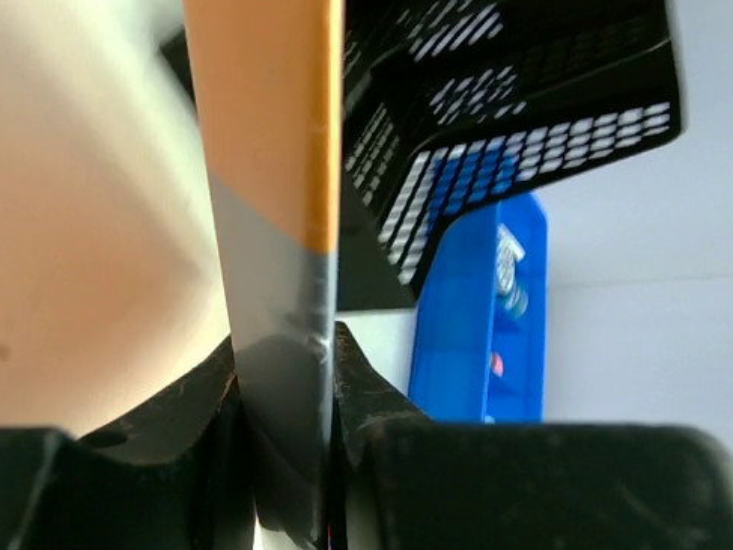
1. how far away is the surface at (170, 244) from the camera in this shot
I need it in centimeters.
37.7 centimeters
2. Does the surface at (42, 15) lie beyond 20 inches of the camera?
no
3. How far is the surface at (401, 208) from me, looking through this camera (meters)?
0.568 meters
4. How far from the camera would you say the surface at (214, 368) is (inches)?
4.1 inches
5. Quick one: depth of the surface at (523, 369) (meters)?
0.775 meters
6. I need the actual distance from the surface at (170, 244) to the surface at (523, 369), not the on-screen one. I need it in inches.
21.0 inches
